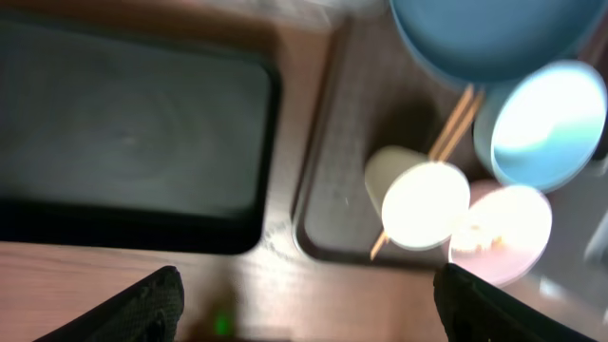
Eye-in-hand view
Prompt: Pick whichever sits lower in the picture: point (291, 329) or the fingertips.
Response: point (291, 329)

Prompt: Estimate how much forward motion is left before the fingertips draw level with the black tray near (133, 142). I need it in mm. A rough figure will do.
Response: 198mm

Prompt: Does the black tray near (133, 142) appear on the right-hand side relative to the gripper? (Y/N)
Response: N

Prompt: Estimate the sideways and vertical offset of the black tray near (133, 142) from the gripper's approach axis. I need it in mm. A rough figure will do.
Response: left by 161mm, down by 30mm

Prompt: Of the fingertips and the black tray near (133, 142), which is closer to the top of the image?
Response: the black tray near (133, 142)

